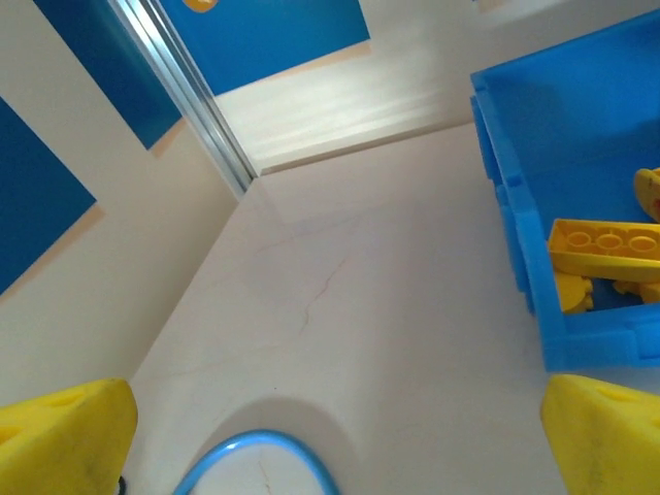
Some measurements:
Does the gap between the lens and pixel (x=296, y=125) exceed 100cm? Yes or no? No
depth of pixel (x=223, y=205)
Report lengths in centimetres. It's roughly 64.5cm from the lens.
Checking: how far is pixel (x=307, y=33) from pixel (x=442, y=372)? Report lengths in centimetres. It's about 45.1cm.
